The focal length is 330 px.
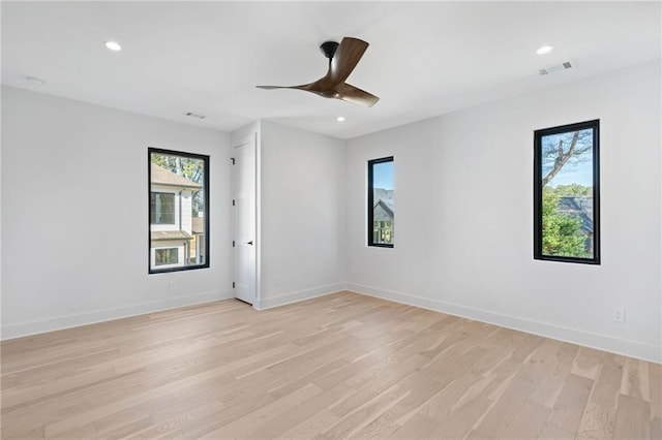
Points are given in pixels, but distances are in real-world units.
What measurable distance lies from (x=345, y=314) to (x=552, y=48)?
3516 mm

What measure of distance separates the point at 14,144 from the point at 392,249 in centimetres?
474

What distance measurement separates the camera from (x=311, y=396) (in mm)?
2346

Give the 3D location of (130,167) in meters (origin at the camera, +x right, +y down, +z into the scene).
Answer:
(-2.59, -0.68, 4.21)

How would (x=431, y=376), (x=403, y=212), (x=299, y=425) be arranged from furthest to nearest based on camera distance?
(x=403, y=212) → (x=431, y=376) → (x=299, y=425)

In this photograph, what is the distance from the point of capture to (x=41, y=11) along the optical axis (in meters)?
2.19

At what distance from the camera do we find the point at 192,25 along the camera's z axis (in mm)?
2340

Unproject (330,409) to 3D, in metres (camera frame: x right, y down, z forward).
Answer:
(0.00, 1.27, 2.19)

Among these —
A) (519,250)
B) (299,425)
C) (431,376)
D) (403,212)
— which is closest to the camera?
(299,425)

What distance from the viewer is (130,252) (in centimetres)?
421

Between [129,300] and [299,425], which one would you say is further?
[129,300]

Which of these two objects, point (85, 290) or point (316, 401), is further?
point (85, 290)

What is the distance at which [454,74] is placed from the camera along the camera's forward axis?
10.4 ft

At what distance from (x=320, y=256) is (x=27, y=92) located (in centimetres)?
412

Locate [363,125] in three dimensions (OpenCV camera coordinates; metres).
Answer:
(0.49, -1.42, 4.89)

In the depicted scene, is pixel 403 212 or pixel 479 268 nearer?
pixel 479 268

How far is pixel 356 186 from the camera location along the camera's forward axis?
18.4 ft

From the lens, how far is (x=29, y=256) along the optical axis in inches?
139

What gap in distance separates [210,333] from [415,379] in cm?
225

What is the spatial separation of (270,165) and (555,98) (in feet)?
11.5

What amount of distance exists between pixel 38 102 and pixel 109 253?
1824 mm

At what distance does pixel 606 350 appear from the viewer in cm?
307

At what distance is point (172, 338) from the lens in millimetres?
3451
